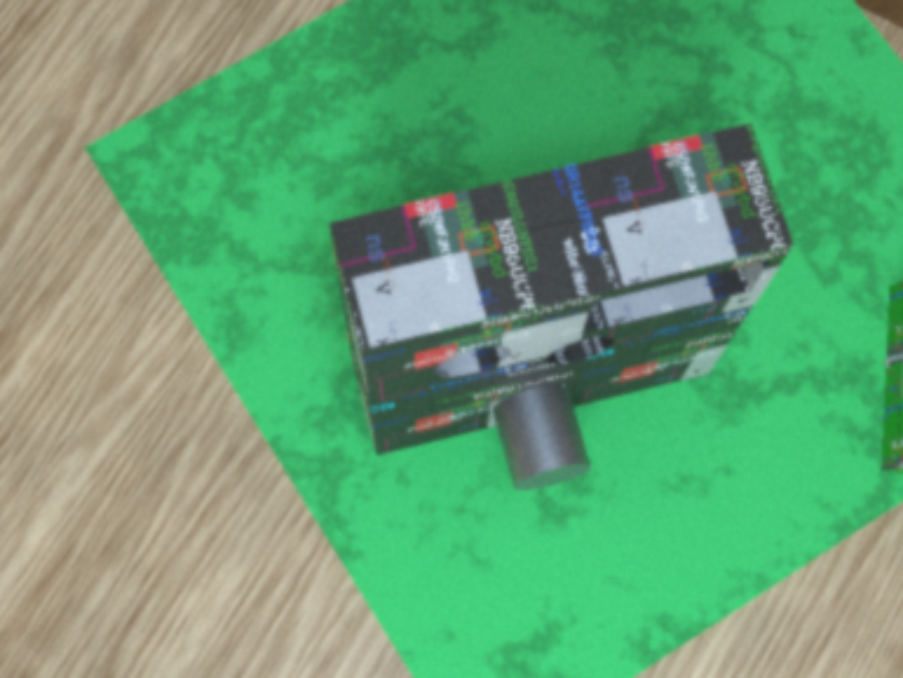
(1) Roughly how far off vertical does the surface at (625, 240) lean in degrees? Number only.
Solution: 90
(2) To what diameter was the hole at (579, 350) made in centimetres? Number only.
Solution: 3.3
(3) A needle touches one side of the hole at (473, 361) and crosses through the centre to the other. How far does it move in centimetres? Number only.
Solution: 3.5
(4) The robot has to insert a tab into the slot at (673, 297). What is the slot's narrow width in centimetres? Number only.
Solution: 3.8
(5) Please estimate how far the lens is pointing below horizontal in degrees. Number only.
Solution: 71
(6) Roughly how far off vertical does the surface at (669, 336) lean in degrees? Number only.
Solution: 0
